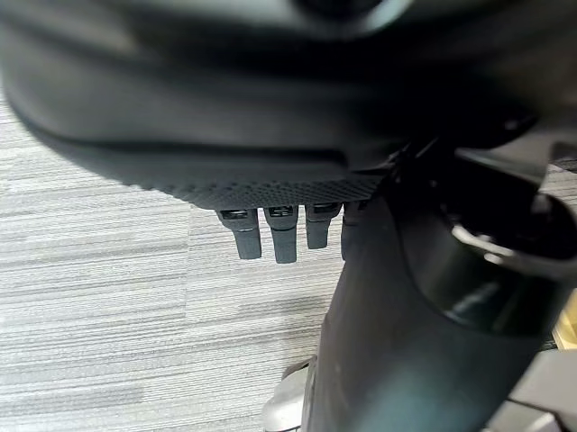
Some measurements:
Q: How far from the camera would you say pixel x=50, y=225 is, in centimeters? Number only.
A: 62.7
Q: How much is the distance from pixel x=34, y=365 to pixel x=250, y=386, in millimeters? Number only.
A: 449
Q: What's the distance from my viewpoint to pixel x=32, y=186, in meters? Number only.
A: 0.645
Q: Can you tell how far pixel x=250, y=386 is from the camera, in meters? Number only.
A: 0.568
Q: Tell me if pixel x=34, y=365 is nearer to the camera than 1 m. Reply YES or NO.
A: YES
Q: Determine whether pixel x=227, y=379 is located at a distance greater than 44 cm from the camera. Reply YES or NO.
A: YES
